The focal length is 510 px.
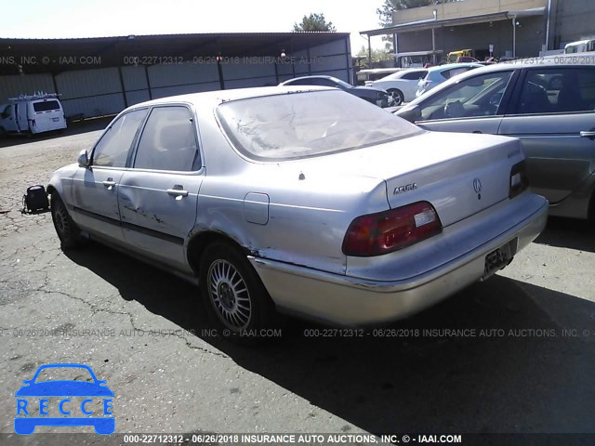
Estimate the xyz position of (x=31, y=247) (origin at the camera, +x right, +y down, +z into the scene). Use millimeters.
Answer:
(-3271, 303, 6203)

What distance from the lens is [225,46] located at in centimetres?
3412

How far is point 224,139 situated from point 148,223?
3.36 feet

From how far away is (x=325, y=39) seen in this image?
37375mm

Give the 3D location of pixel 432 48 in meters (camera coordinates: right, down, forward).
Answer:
(12.99, -16.74, 48.50)

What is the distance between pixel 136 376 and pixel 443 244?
80.9 inches

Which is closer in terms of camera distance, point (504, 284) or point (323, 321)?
point (323, 321)

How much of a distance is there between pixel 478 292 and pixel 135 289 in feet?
9.58

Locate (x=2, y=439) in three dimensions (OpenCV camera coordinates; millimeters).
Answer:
(-1612, 1180, 2758)

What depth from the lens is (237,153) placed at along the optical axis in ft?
10.4

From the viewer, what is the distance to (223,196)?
309cm

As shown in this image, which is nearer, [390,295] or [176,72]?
[390,295]

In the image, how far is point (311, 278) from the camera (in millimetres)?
2639

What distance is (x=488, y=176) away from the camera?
121 inches

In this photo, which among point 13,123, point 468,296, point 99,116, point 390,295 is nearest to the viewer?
point 390,295

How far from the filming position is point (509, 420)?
7.99 ft

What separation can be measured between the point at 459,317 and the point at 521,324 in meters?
0.39

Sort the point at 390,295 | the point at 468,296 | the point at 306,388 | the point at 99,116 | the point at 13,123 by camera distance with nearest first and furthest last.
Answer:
the point at 390,295 → the point at 306,388 → the point at 468,296 → the point at 13,123 → the point at 99,116

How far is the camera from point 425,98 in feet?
18.0

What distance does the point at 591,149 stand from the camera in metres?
4.35

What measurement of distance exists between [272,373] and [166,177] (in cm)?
158

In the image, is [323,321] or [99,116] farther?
[99,116]

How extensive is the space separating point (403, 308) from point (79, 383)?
2.11 metres
